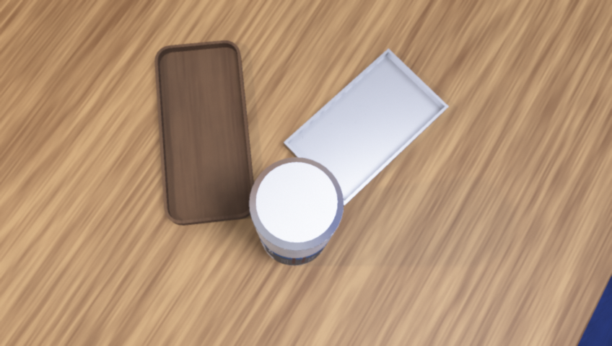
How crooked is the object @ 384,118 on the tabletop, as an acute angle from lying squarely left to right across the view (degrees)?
43°.

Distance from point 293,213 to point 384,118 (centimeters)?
18.1 cm.

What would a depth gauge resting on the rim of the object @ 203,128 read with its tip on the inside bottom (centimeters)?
0.8 cm.

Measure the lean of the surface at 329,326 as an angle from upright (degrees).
90°.

